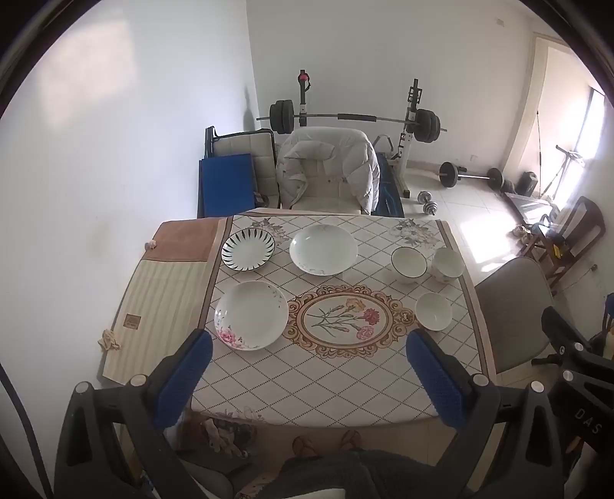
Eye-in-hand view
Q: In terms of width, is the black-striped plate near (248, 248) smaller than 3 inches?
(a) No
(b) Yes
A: a
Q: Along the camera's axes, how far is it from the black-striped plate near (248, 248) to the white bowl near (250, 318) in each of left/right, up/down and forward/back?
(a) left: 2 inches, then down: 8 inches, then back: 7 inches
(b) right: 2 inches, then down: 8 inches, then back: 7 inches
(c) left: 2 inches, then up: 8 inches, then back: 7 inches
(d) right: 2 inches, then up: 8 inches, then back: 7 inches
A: b
